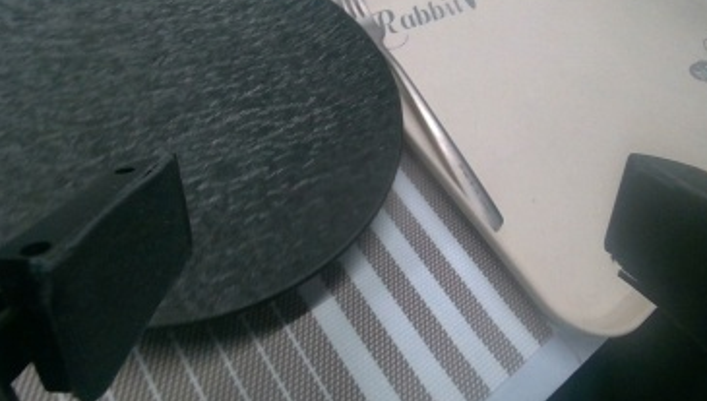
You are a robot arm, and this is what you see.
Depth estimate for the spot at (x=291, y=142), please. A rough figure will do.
I'd say 8 in.
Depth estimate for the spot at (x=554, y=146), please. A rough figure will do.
I'd say 9 in.
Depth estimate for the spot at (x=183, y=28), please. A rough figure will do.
I'd say 9 in.
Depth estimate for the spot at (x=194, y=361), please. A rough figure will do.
I'd say 6 in.
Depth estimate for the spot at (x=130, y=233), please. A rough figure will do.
I'd say 3 in.
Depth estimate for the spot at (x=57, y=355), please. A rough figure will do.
I'd say 2 in.
